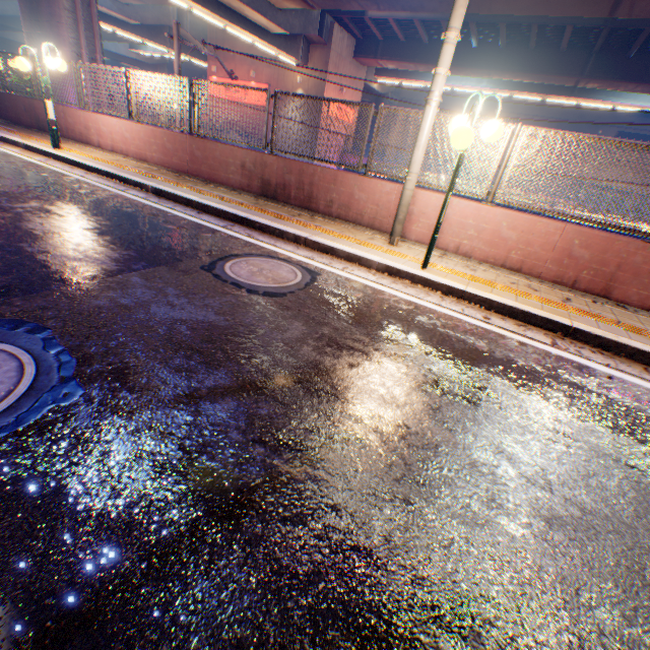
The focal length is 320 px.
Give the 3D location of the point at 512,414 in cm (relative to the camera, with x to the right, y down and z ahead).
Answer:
(155, 74, 269)

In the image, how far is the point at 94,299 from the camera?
3094 mm

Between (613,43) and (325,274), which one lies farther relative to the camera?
(613,43)

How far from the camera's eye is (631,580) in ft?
5.48

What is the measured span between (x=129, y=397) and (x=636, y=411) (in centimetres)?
434

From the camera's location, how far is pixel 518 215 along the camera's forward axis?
5.70 m

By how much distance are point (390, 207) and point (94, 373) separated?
6027 mm

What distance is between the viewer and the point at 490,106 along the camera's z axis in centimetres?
3962

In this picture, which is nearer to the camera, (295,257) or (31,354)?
(31,354)

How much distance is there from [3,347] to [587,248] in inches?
294

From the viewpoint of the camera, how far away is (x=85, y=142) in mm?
10906

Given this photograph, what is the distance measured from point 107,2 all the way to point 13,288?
32.5 metres

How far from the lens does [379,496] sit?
6.00 feet

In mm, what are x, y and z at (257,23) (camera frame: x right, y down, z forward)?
(-4020, -17923, 19344)

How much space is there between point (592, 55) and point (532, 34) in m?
4.16

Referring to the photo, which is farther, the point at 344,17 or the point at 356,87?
the point at 356,87

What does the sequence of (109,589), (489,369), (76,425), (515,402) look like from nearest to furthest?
(109,589), (76,425), (515,402), (489,369)

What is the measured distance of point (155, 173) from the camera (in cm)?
873

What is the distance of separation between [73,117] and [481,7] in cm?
1699

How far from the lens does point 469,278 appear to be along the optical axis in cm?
521

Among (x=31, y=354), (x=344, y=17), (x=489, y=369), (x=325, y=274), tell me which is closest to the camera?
(x=31, y=354)

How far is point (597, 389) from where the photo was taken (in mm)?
3312

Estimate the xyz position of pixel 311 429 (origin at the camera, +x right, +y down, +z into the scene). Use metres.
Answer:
(-0.09, 0.70, 2.17)
